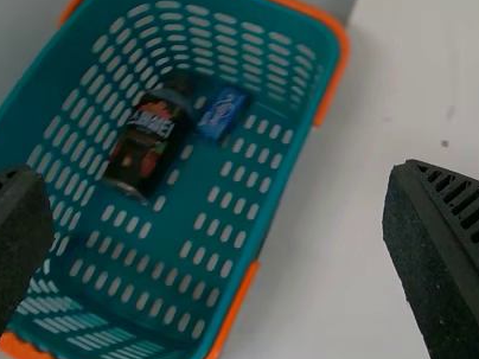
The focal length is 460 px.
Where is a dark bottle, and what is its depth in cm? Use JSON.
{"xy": [153, 134], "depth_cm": 54.5}
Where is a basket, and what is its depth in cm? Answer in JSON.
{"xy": [125, 315], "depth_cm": 52.0}
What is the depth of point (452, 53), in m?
0.483
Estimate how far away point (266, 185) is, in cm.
58.0
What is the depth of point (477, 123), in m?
0.449
